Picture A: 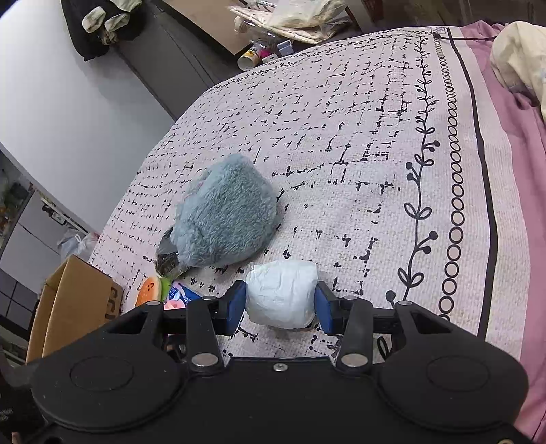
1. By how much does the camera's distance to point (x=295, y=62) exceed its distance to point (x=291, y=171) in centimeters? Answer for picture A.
21.5 cm
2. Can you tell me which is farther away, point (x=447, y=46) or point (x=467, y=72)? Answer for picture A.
Point (x=447, y=46)
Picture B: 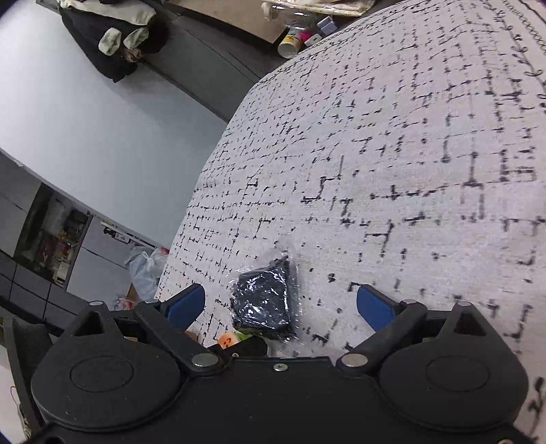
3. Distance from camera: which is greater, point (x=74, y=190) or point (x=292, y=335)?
Point (x=74, y=190)
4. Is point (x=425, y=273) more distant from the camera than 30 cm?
No
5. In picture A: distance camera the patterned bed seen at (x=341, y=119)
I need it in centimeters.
24.5 cm
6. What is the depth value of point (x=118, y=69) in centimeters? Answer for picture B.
97.2 cm
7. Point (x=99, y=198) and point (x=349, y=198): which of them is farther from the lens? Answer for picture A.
Point (x=99, y=198)
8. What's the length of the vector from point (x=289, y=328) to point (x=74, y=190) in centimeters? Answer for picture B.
137.1 cm
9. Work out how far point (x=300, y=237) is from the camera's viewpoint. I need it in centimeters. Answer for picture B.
22.1 cm
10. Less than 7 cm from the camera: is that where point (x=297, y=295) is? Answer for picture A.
No
